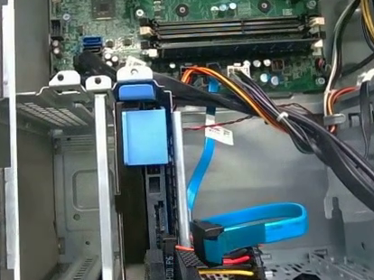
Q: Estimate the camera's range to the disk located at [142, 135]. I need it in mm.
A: 174 mm
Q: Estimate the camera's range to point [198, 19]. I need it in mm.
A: 328 mm
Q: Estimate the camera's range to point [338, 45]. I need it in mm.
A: 335 mm
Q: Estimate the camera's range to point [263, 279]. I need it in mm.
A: 184 mm
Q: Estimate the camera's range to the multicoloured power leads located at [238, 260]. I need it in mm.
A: 181 mm
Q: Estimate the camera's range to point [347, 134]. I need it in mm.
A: 293 mm
